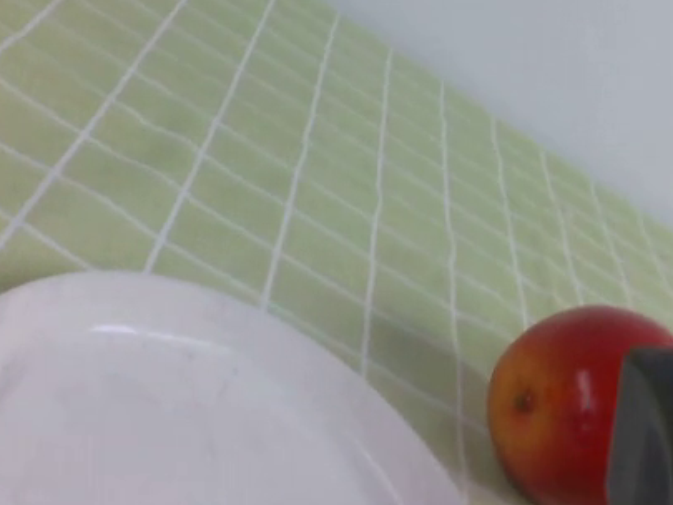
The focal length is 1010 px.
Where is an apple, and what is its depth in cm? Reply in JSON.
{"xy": [557, 404], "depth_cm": 37.1}
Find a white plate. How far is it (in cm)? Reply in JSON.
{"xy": [160, 447], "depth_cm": 30.5}
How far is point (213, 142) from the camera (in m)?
0.483
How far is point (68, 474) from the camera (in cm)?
27.8
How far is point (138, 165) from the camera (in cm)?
42.9
